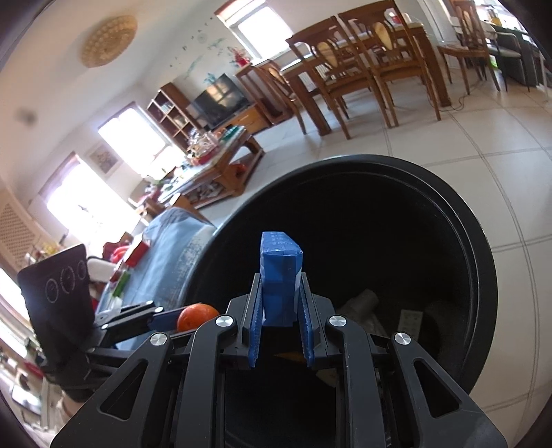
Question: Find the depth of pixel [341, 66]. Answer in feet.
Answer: 4.0 ft

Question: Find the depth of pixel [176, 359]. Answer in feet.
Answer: 0.2 ft

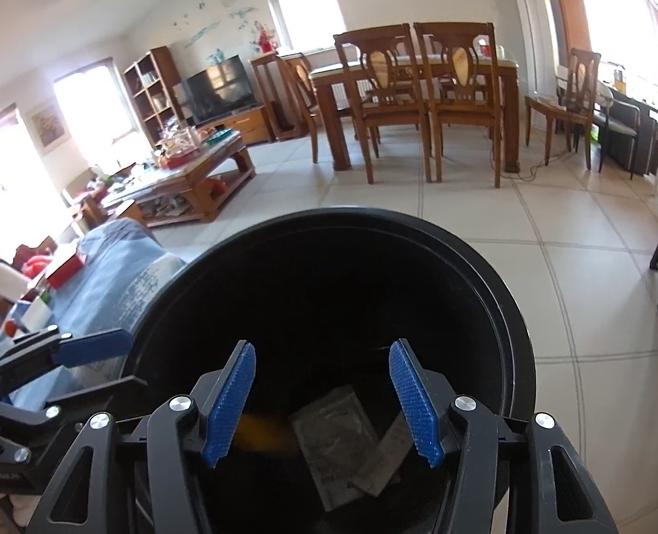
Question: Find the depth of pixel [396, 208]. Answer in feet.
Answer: 5.1 ft

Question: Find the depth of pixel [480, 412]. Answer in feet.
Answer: 0.2 ft

